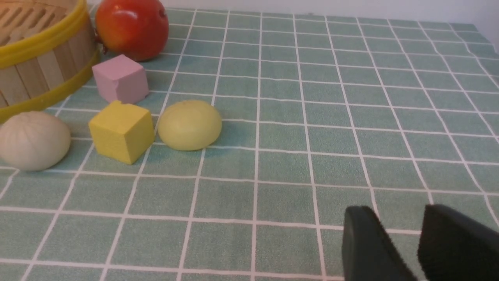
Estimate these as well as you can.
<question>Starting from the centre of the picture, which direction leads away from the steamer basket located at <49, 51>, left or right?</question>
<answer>right</answer>
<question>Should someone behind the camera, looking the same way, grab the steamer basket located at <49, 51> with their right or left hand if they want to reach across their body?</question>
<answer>right</answer>
